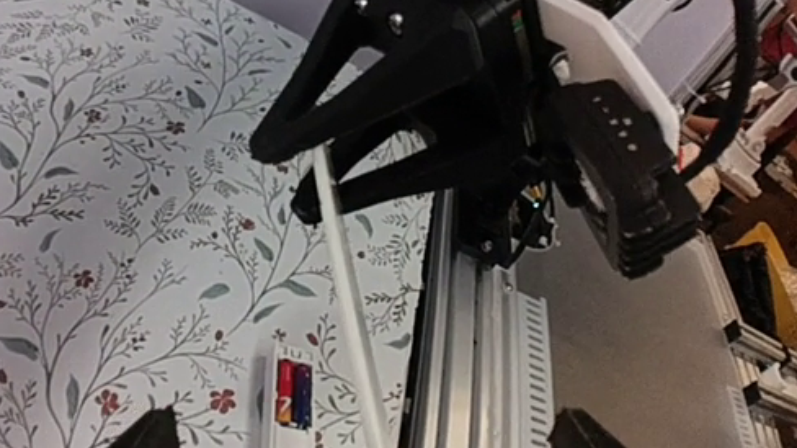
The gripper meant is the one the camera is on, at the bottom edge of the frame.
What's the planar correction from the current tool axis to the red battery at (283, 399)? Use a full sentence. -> The in-plane displacement from the gripper axis to the red battery at (283, 399) amounts to 51 mm to the left and 186 mm down.
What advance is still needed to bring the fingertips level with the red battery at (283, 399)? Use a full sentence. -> The forward distance from the fingertips along the gripper's axis to the red battery at (283, 399) is 164 mm.
